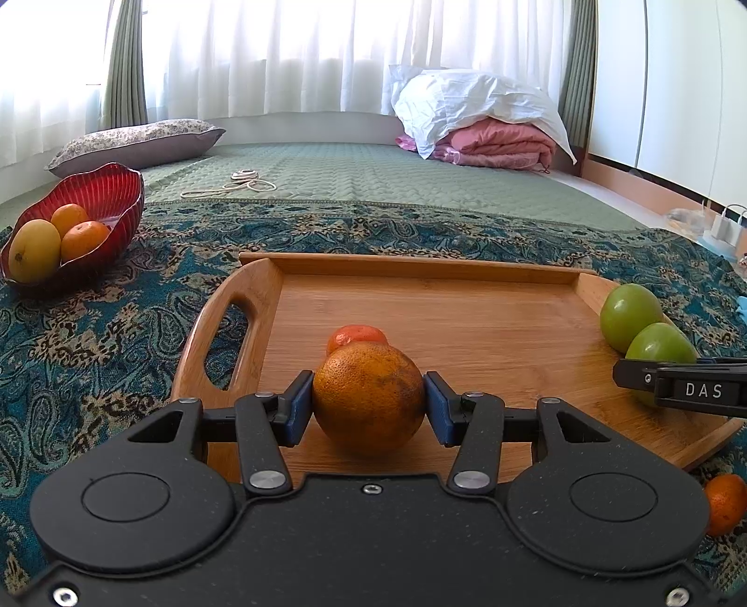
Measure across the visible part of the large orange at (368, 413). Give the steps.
True size ≈ 4.7 cm
Endpoints: (365, 341), (371, 455)
Apparent size = √((371 − 365)² + (455 − 341)²) = 114 px
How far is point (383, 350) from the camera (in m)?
0.143
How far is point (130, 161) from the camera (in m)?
0.930
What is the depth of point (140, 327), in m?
0.223
